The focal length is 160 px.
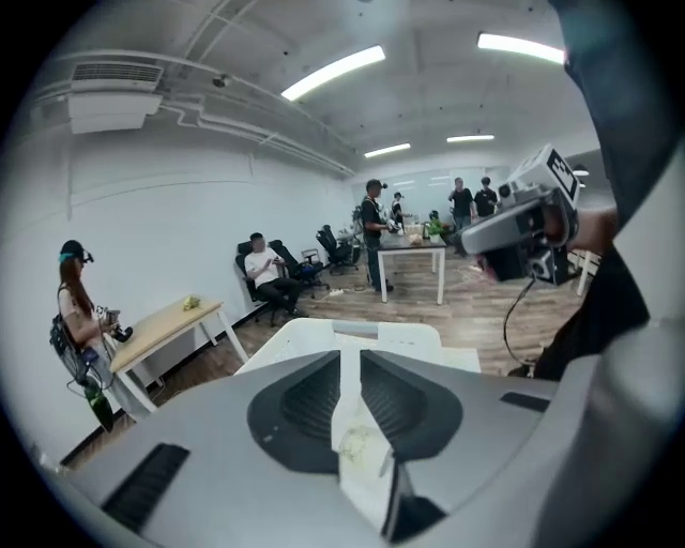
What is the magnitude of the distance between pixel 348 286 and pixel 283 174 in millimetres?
2551

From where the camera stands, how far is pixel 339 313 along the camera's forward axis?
82.76 inches

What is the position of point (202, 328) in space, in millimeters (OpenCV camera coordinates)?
(-1793, 698, 1593)

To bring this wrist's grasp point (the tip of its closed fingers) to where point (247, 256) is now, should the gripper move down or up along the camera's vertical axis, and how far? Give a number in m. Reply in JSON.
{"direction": "up", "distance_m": 0.279}

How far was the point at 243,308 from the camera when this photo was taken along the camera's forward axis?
216.5cm

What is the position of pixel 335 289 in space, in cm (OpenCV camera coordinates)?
(-17.2, 29.7, 283.1)

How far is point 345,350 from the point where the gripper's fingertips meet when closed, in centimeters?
18.6

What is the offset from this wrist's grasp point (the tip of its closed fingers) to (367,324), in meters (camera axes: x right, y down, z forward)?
(0.028, 0.030, 0.141)

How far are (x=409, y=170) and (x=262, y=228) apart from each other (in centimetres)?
447.2

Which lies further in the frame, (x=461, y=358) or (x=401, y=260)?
(x=401, y=260)

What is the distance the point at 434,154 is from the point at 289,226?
181.34 inches

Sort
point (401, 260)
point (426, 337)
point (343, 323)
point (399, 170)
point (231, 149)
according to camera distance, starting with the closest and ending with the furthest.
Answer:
point (426, 337)
point (343, 323)
point (231, 149)
point (401, 260)
point (399, 170)

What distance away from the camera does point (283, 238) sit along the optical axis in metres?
2.909

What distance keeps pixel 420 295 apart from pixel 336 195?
3.934 meters

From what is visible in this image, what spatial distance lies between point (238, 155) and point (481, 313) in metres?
3.995

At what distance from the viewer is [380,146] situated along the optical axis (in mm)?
4258

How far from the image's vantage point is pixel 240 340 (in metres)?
1.765

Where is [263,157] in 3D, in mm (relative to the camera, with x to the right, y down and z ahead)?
(-1476, -2085, 2394)

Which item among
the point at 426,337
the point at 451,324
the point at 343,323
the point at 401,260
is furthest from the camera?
the point at 401,260

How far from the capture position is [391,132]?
143.74 inches

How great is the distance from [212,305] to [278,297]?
2.871ft

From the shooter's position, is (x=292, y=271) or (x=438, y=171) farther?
(x=438, y=171)

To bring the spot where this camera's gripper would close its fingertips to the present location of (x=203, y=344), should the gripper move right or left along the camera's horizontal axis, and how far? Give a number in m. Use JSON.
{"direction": "left", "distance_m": 1.806}

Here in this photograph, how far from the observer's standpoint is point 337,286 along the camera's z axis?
295.5cm

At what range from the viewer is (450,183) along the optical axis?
154.80 inches

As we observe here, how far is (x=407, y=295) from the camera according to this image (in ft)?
7.167
